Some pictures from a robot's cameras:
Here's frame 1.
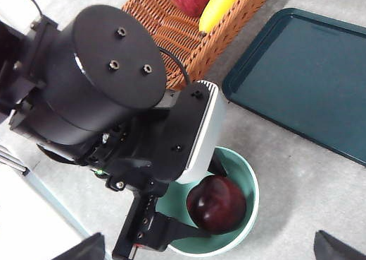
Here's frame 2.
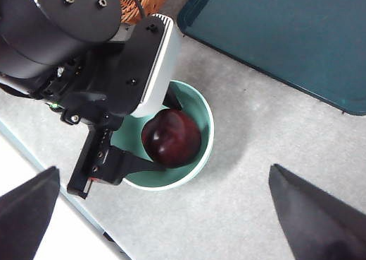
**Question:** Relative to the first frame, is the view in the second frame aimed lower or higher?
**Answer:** lower

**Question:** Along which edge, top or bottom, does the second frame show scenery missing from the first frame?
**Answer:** bottom

